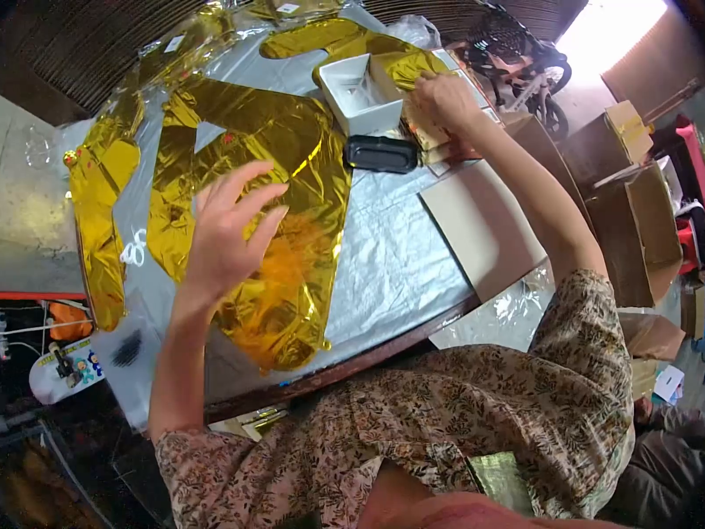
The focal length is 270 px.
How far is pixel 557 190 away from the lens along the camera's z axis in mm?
260

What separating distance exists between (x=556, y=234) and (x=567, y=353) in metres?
0.141

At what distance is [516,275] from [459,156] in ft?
0.689

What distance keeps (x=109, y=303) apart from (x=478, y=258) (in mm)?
721

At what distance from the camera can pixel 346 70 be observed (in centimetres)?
36.5

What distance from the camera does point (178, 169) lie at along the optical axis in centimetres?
42.3

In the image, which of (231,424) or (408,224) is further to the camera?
(231,424)

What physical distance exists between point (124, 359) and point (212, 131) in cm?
49.2

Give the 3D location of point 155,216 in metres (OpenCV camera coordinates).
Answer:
(-0.371, -0.092, 0.410)

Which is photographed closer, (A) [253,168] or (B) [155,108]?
(A) [253,168]

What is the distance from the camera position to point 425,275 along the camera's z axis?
0.398m

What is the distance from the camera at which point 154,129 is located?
16.68 inches

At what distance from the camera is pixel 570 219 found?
0.246 meters

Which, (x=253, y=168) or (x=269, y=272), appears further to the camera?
(x=269, y=272)

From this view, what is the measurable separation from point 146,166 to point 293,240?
391mm

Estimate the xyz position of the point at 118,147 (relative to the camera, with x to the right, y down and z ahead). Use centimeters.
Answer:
(-52.8, -26.8, 40.0)

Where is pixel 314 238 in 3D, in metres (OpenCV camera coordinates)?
(-0.056, -0.039, 0.404)

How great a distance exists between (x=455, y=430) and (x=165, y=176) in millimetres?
614

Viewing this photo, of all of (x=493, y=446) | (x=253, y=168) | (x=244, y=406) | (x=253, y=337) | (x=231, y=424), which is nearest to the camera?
(x=493, y=446)

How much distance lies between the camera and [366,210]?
40.7 cm

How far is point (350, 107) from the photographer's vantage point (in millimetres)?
370

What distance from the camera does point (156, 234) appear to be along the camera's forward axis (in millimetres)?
408

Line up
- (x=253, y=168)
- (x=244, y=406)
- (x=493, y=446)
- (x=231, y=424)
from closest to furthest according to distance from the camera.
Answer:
(x=493, y=446) < (x=253, y=168) < (x=244, y=406) < (x=231, y=424)
